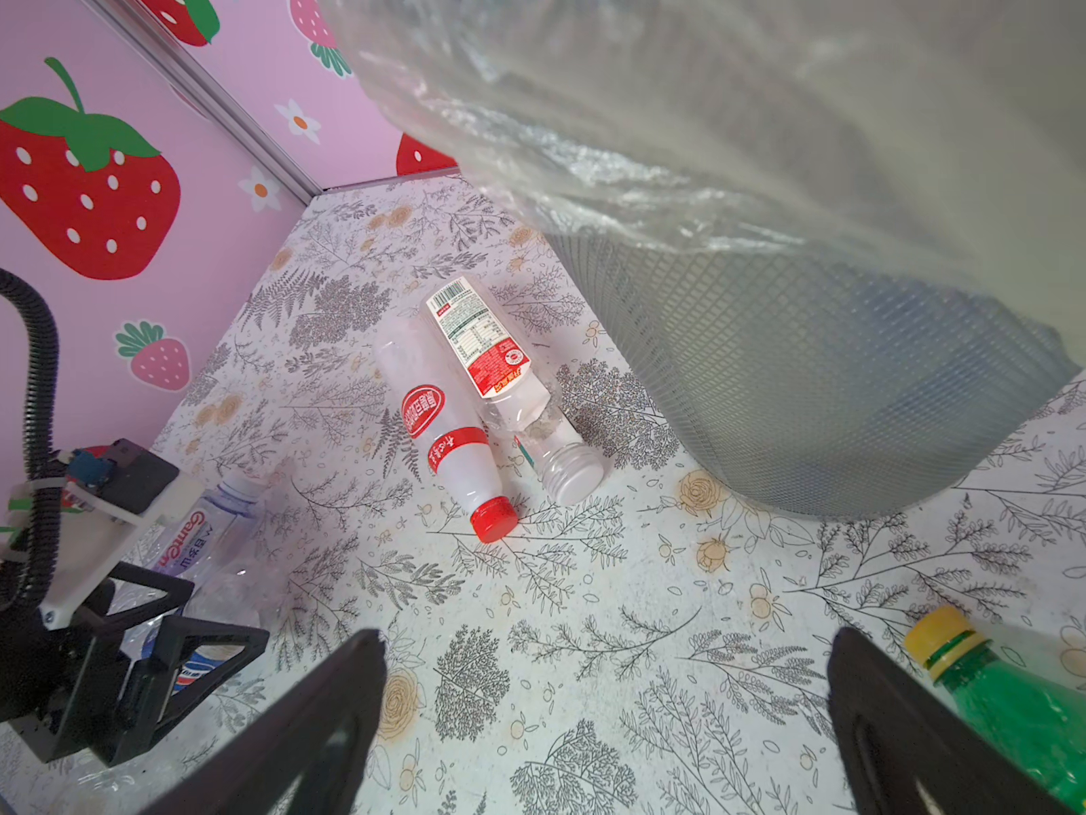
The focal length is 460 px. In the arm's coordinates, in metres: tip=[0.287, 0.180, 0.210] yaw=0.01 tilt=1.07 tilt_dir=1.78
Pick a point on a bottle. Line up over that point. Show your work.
Bottle: at (439, 414)
Spot straight below the gripper: (724, 688)
Error right in the image ≈ -0.184 m
Error up in the image ≈ 0.172 m
Image right, in the arm's axes = (cos(yaw), sin(yaw)) = (cos(0.01), sin(0.01)) = (1.000, 0.010)
Image up, in the arm's axes = (-sin(yaw), cos(yaw)) = (-0.010, 1.000)
Move = error right × image right + error up × image up = -0.184 × (1.000, 0.010) + 0.172 × (-0.010, 1.000) = (-0.186, 0.170) m
Target = tip + move = (0.287, 0.180) + (-0.186, 0.170) = (0.101, 0.350) m
Distance to move = √((-0.186)² + 0.170²) = 0.252 m
Lined up to begin with (within 0.02 m)? 0.252 ≥ 0.02, so no
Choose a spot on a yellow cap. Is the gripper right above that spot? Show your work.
Yellow cap: at (941, 623)
Spot straight below the gripper: (724, 688)
Error right in the image ≈ 0.106 m
Error up in the image ≈ 0.022 m
Image right, in the arm's axes = (cos(yaw), sin(yaw)) = (cos(0.01), sin(0.01)) = (1.000, 0.010)
Image up, in the arm's axes = (-sin(yaw), cos(yaw)) = (-0.010, 1.000)
Move = error right × image right + error up × image up = 0.106 × (1.000, 0.010) + 0.022 × (-0.010, 1.000) = (0.106, 0.023) m
Target = tip + move = (0.287, 0.180) + (0.106, 0.023) = (0.393, 0.203) m
Distance to move = √(0.106² + 0.023²) = 0.108 m
Lined up (within 0.02 m)? 0.108 ≥ 0.02, so no
